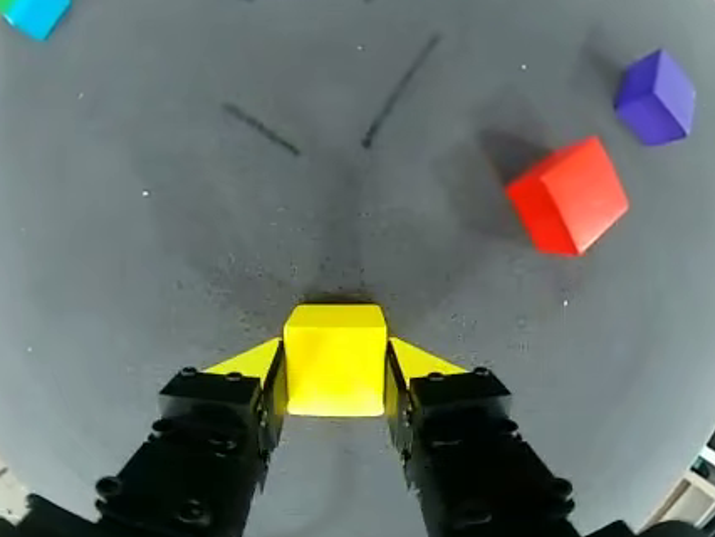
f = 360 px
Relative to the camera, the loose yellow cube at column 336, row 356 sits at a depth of 10.2 centimetres.
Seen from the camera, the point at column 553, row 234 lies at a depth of 10.8 centimetres.
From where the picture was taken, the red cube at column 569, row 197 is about 9.5 centimetres away.
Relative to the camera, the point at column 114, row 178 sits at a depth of 12.2 centimetres.
